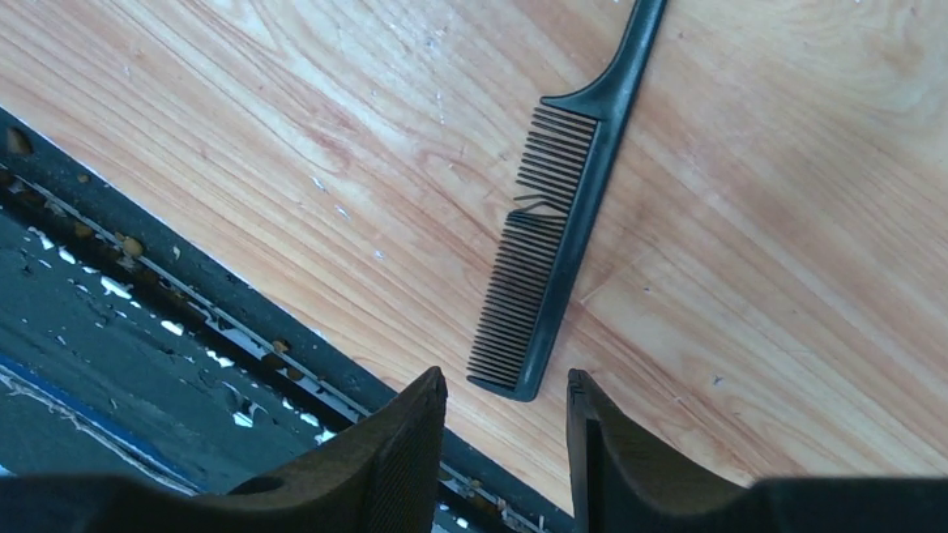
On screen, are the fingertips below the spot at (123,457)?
no
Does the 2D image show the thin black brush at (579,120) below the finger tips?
no
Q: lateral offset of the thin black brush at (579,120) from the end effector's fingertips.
right: 0.019 meters
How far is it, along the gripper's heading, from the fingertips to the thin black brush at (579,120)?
0.055 meters
